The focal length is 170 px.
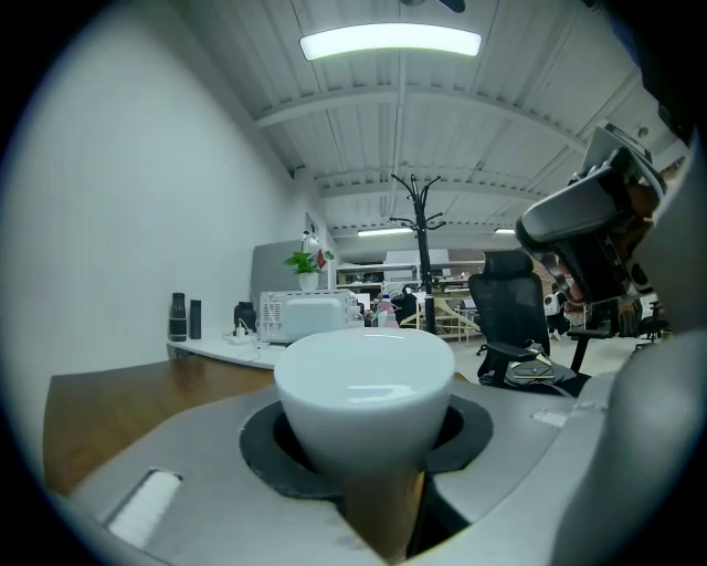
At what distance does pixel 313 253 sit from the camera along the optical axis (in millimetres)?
1319

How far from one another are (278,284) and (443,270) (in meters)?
3.619

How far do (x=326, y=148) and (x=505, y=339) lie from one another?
2494 millimetres

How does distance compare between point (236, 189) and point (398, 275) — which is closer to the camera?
point (236, 189)

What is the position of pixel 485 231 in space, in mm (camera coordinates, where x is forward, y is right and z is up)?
(3406, 3196, 1321)

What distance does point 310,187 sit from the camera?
2.079 metres

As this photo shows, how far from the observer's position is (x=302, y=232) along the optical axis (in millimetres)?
1849

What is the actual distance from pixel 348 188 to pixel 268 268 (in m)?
1.900

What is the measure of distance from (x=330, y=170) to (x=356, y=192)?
0.511m

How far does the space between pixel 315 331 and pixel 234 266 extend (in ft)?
3.012

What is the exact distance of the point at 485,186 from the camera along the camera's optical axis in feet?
6.989

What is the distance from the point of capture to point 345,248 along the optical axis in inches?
155.16

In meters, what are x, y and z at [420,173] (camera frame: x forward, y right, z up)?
(2.110, 0.955, 1.661)

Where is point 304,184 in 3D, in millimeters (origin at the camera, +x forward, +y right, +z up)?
(1937, -671, 1322)

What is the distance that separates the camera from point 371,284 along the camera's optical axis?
3528mm

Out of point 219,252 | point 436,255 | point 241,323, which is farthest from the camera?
point 436,255

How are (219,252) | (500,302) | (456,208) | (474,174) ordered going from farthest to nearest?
(456,208) > (474,174) > (219,252) > (500,302)

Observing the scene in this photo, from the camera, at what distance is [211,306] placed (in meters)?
0.878

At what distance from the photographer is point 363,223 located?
3.705m

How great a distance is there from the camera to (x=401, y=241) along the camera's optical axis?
12.445 feet

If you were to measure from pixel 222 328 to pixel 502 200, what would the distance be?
450.3 cm

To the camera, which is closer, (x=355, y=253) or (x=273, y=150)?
(x=273, y=150)

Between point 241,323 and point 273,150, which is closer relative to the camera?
point 241,323
